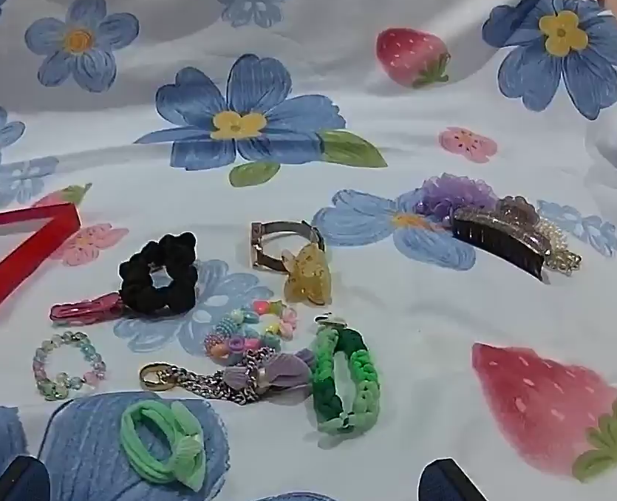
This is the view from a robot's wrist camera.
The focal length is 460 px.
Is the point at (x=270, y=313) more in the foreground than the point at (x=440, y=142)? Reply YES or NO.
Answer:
YES.
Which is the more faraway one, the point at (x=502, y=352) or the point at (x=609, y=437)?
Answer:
The point at (x=502, y=352).
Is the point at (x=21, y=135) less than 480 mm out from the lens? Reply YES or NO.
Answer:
NO.
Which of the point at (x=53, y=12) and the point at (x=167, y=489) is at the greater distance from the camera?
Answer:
The point at (x=53, y=12).
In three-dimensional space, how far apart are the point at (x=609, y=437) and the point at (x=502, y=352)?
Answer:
Around 85 mm.
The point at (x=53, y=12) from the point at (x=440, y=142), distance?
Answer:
Around 606 mm.
